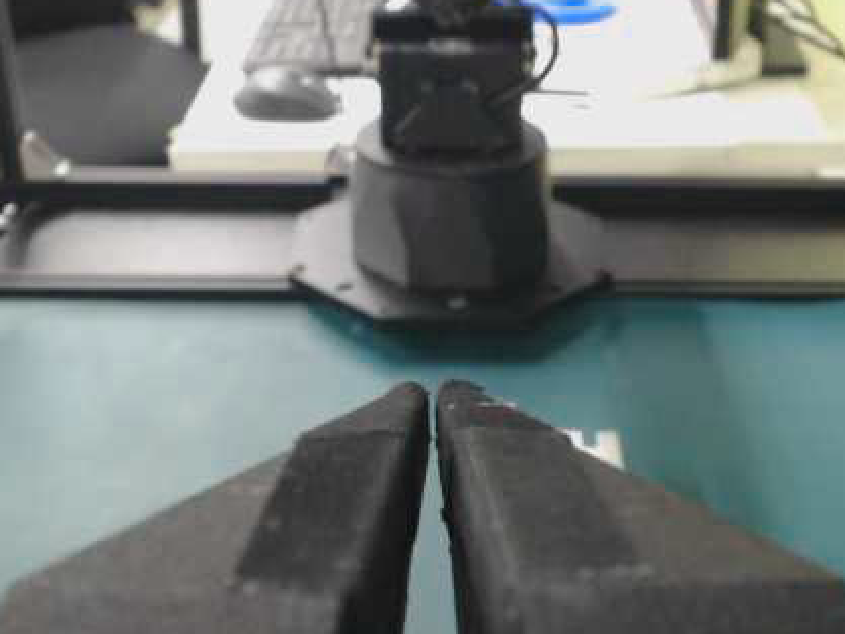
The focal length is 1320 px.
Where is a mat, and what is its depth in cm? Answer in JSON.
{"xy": [797, 442], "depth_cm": 59.6}
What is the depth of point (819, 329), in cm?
69.2
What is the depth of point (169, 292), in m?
0.712
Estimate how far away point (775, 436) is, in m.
0.600
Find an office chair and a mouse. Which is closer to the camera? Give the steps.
Office chair: at (106, 84), depth: about 174.2 cm
Mouse: at (288, 90), depth: about 103.8 cm
Compare the depths: 103.8 < 174.2
Closer to the camera: mouse
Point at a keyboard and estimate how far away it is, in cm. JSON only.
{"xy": [319, 19], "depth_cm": 125.4}
